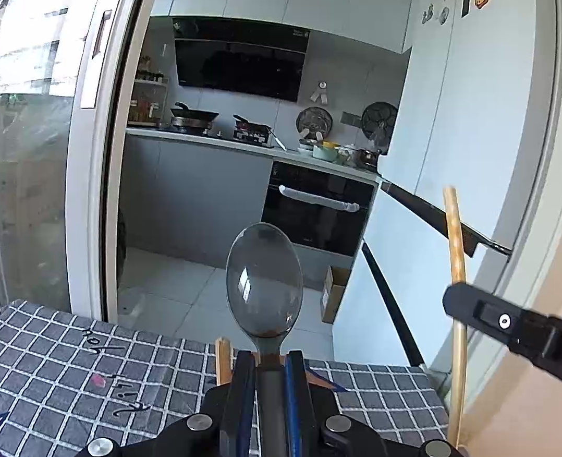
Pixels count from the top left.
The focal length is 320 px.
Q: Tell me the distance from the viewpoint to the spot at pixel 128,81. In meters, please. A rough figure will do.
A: 0.41 m
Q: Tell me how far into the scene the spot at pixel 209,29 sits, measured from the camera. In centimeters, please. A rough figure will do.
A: 182 cm
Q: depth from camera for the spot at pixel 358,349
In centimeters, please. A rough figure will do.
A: 104 cm
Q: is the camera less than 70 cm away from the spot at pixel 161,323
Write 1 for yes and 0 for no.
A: 0
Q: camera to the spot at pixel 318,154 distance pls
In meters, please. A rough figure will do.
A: 1.90 m
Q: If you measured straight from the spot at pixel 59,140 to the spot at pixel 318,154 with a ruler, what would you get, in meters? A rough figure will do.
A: 1.62 m
